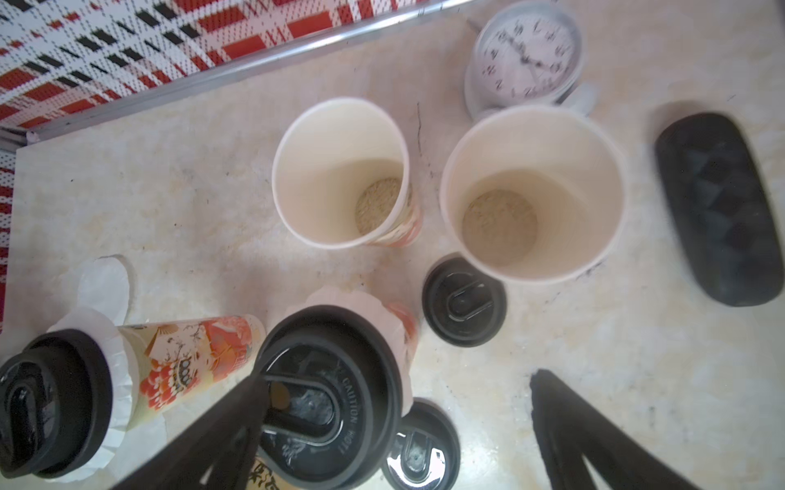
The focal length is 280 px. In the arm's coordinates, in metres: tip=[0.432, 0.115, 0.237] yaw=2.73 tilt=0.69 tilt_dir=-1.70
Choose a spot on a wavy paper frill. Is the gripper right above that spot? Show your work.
Wavy paper frill: pixel (362, 305)
Where the gripper would land: (440, 330)
Error right in the picture ≈ -0.031 m
Error up in the picture ≈ 0.028 m
Picture right, in the arm's axes = (cos(yaw), sin(yaw)) = (cos(2.73), sin(2.73)) = (-0.916, 0.400)
Picture up, in the arm's axes = (-sin(yaw), cos(yaw)) = (-0.400, -0.916)
Move = error right × picture right + error up × picture up = -0.031 × (-0.916, 0.400) + 0.028 × (-0.400, -0.916) = (0.017, -0.038) m
Goal = tip + move = (0.432, 0.115) + (0.017, -0.038) = (0.449, 0.077) m
Length of the move = √(0.017² + (-0.038)²) = 0.042 m
Lined up (within 0.02 m)? 0.042 ≥ 0.02, so no
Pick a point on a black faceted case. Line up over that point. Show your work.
Black faceted case: pixel (718, 207)
Where the gripper would land: (440, 330)
Error right in the picture ≈ 0.239 m
Error up in the picture ≈ 0.103 m
Picture right, in the arm's axes = (cos(yaw), sin(yaw)) = (cos(2.73), sin(2.73)) = (-0.916, 0.400)
Picture up, in the arm's axes = (-sin(yaw), cos(yaw)) = (-0.400, -0.916)
Move = error right × picture right + error up × picture up = 0.239 × (-0.916, 0.400) + 0.103 × (-0.400, -0.916) = (-0.260, 0.001) m
Goal = tip + move = (0.432, 0.115) + (-0.260, 0.001) = (0.172, 0.116) m
Length of the move = √((-0.260)² + 0.001²) = 0.260 m
Already lined up (within 0.02 m)? 0.260 ≥ 0.02, so no
